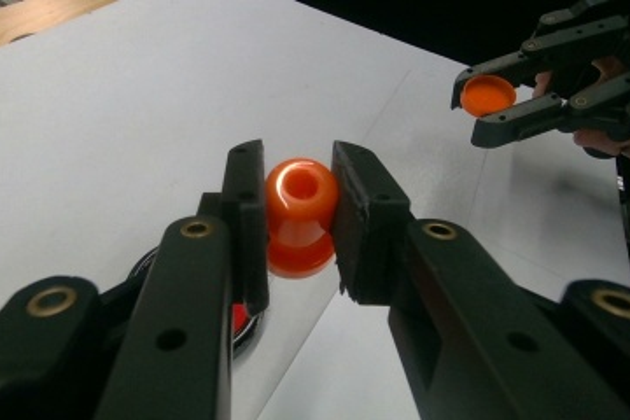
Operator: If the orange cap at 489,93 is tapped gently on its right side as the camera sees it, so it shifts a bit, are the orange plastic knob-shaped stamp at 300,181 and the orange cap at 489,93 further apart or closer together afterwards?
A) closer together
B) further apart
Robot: A
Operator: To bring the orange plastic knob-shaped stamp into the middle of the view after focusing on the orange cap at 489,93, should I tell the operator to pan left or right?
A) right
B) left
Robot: B
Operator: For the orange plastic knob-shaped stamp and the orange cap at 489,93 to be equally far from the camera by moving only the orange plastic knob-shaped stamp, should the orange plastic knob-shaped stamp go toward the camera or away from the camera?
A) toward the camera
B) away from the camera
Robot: B
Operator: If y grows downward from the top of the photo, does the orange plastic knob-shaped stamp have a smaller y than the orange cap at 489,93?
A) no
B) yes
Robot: A
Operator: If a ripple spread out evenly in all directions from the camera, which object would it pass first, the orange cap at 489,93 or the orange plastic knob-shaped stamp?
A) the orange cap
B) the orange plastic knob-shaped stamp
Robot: B
